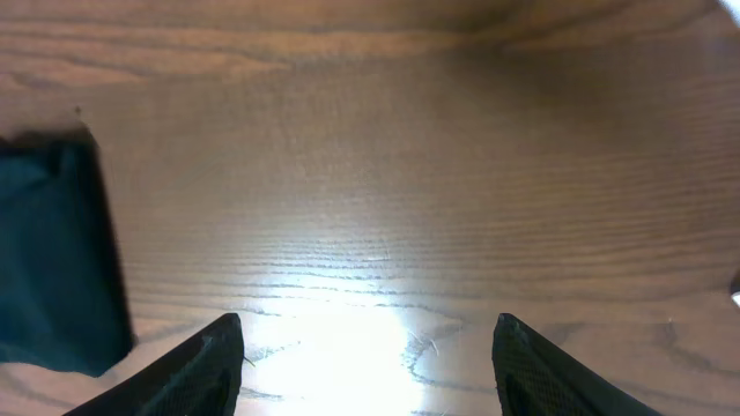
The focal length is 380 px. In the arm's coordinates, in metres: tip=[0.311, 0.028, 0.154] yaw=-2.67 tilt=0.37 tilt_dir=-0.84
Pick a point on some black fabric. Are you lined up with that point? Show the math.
Black fabric: at (65, 325)
Where the gripper would land: (391, 240)
Gap right in the image ≈ -0.234 m
Gap up in the image ≈ -0.066 m
Image right, in the arm's axes = (cos(yaw), sin(yaw)) = (cos(-2.67), sin(-2.67)) = (-0.891, -0.454)
Image up, in the arm's axes = (-sin(yaw), cos(yaw)) = (0.454, -0.891)
Move = gap right × image right + gap up × image up = -0.234 × (-0.891, -0.454) + (-0.066) × (0.454, -0.891) = (0.179, 0.165) m
Target = tip + move = (0.311, 0.028) + (0.179, 0.165) = (0.490, 0.193) m
Distance to move = √(0.179² + 0.165²) = 0.243 m
Lined up (within 0.02 m)? 0.243 ≥ 0.02, so no
